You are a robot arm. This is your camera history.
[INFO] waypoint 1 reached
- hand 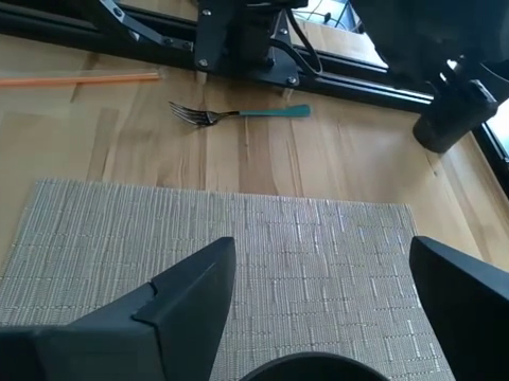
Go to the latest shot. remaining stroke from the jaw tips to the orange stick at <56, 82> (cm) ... 26.1
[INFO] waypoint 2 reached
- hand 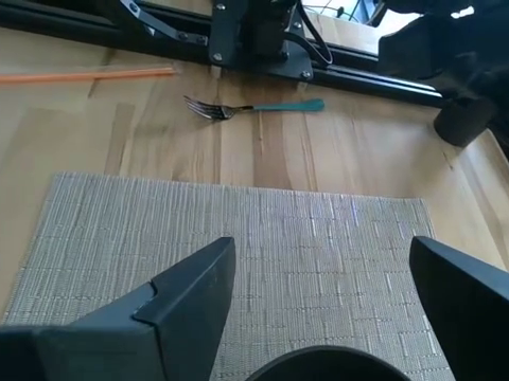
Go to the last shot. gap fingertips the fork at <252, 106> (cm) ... 31.9
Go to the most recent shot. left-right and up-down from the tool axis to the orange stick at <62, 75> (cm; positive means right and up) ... (-24.6, +4.5)
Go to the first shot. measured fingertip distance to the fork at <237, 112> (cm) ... 31.6
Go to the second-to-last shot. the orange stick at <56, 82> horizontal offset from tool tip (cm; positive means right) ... -24.9
